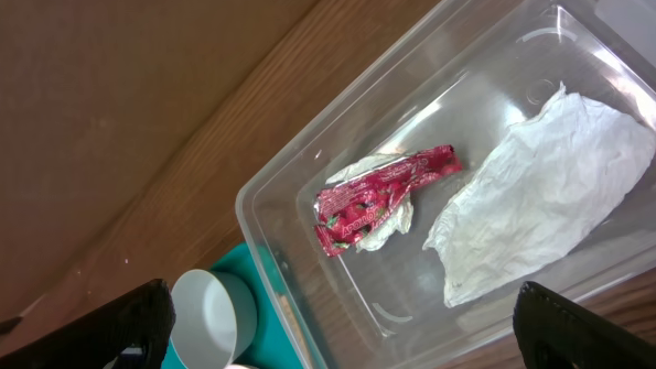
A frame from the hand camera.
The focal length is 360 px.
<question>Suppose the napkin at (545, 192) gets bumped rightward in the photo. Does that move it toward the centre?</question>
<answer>No</answer>
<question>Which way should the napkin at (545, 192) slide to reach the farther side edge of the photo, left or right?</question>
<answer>Left</answer>
